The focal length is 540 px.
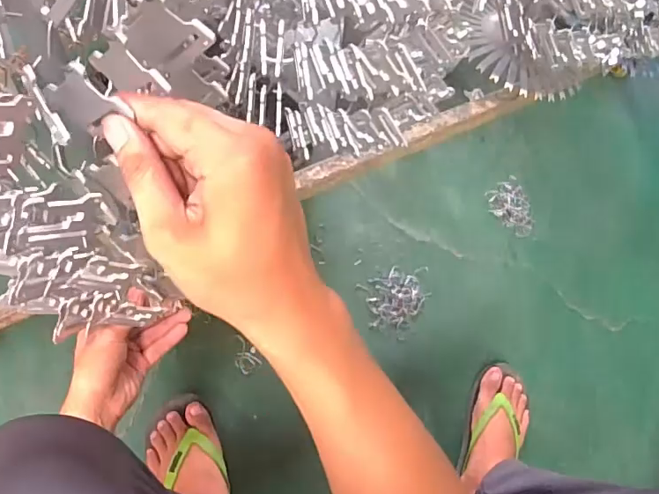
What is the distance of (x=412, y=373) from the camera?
82.0 cm

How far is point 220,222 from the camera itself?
23.4 centimetres

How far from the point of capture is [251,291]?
0.818ft

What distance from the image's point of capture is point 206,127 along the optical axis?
0.234 m

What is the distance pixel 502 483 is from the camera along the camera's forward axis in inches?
24.18

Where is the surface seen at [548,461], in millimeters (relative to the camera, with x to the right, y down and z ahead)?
(363, 327, 762)

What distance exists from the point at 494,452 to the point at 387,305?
286mm

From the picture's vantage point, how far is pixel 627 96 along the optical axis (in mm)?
1190

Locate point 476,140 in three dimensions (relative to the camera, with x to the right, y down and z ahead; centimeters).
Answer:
(29.3, -20.2, 101.8)

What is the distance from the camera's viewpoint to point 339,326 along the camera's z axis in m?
0.286

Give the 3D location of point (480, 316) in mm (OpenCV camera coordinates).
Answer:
(254, 112, 870)

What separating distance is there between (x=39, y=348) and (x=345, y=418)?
0.643 m

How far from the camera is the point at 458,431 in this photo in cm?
77.9

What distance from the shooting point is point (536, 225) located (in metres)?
0.965
